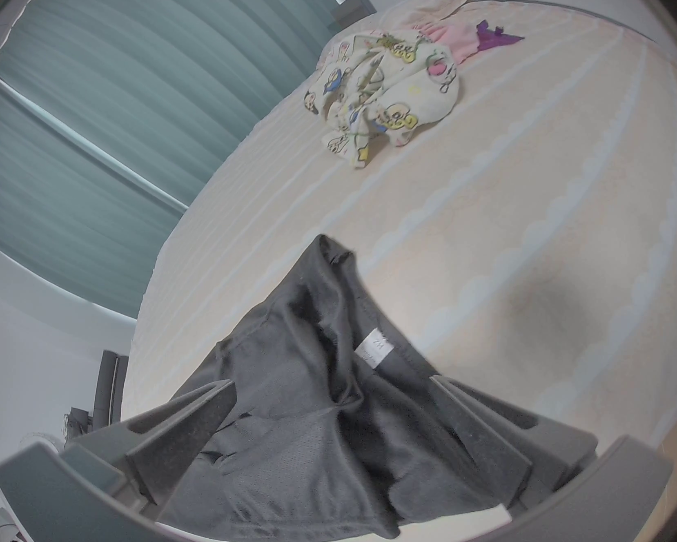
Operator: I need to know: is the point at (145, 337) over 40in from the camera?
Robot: nope
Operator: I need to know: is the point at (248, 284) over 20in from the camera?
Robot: nope
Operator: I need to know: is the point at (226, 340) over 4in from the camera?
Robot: yep
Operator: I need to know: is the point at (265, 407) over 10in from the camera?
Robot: nope
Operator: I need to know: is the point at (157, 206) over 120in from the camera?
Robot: nope
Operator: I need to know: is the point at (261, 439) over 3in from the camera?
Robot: yep
